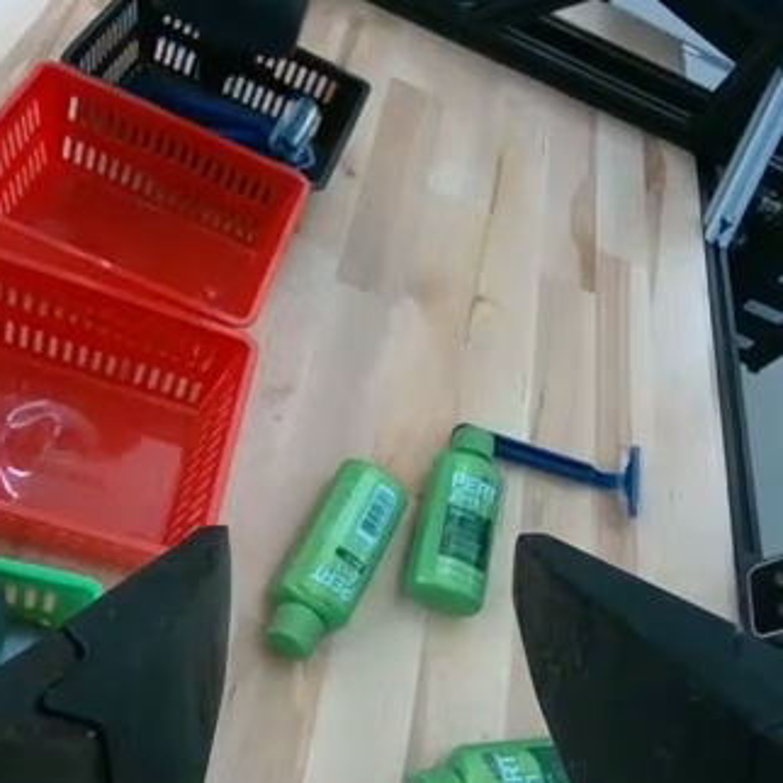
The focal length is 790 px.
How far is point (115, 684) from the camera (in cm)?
6.4
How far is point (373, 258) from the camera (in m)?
0.487
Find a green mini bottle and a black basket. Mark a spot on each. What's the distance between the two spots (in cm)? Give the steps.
Green mini bottle: pixel (455, 524), depth ≈ 38.1 cm
Black basket: pixel (137, 40), depth ≈ 48.6 cm
Offset across the image ≈ 33.7 cm
Depth offset = 48.6 - 38.1 = 10.5 cm
Total distance = √(offset across the image² + depth offset²) = √(33.7² + 10.5²) = 35.3 cm
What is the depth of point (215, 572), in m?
0.092
